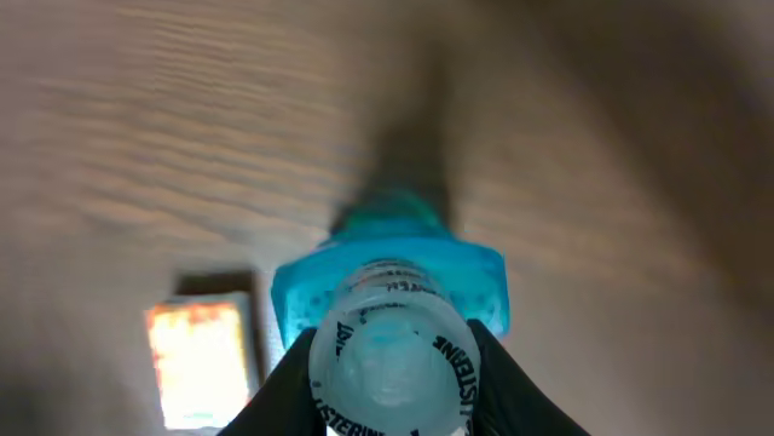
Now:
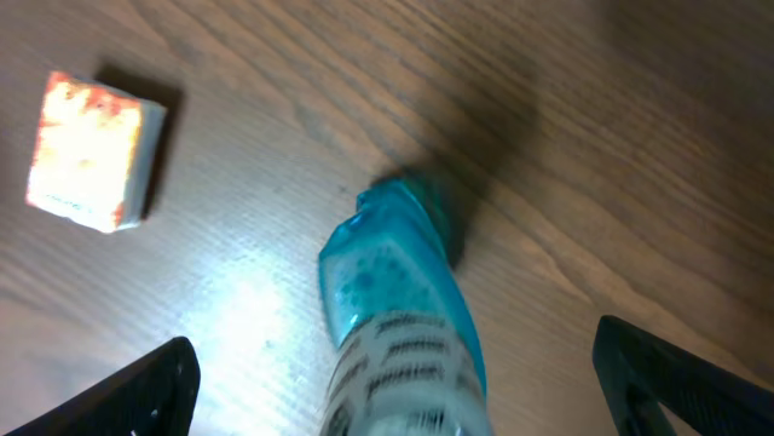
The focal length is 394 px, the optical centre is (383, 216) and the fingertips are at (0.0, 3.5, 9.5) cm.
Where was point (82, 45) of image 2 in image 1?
[157, 270]
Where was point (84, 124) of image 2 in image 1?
[194, 342]
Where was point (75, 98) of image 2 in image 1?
[178, 323]
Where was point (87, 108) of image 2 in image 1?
[192, 327]
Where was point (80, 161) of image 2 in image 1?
[201, 375]
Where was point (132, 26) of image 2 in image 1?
[189, 235]
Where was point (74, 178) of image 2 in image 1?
[202, 392]
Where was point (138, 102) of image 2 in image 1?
[229, 301]
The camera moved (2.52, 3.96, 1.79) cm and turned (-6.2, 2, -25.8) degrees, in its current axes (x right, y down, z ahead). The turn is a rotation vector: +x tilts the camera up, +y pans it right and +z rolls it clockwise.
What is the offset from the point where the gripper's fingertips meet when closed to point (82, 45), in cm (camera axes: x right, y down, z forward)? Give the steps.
Match in image 1: (157, 270)
Lens distortion: small
Corrected for the turn = (157, 270) rotated by (6.2, -2, 25.8) degrees = (146, 120)
Disparity in y = 120 - 45 = 75 px
Pixels from centre = 120 - 216 = -96 px
Depth = (focal length * move down - pixels from centre * move ahead) / disparity = (394 * 3.96 - (-96) * 1.79) / 75 = (1560.24 - (-171.84)) / 75 = 1732.08 / 75 = 23.1 cm
Right of the camera: about -17.9 cm
Down from the camera: about -10.1 cm
From the fingertips = (right, down, depth) - fingertips = (-17.9, -10.1, 23.1) - (0.0, 3.5, 9.5) = (-17.9, -13.6, 13.6) cm
Is that point where the fingertips would close? no
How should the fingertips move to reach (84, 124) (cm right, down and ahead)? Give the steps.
Match in image 1: (194, 342)
Lens distortion: small
Corrected for the turn = (194, 342) rotated by (6.2, -2, 25.8) degrees = (153, 203)
Disparity in y = 203 - 124 = 79 px
Pixels from centre = 203 - 216 = -13 px
Depth = (focal length * move down - pixels from centre * move ahead) / disparity = (394 * 3.96 - (-13) * 1.79) / 79 = (1560.24 - (-23.27)) / 79 = 1583.51 / 79 = 20.0 cm
Right of the camera: about -15.4 cm
Down from the camera: about -4.7 cm
From the fingertips = (right, down, depth) - fingertips = (-15.4, -4.7, 20.0) - (0.0, 3.5, 9.5) = (-15.4, -8.2, 10.5) cm
Is that point where the fingertips would close? no
